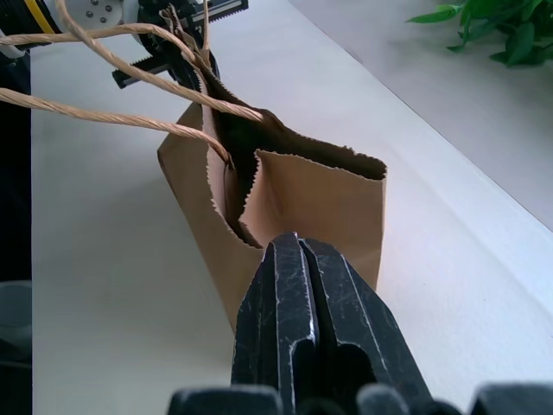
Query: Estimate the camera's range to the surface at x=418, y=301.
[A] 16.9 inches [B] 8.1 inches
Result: B
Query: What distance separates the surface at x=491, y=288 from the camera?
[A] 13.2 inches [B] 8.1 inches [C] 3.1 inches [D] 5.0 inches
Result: B
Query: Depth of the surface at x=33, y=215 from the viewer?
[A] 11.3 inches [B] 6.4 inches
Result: A
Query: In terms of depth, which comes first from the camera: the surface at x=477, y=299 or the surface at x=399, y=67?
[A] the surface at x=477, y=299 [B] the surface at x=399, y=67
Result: A
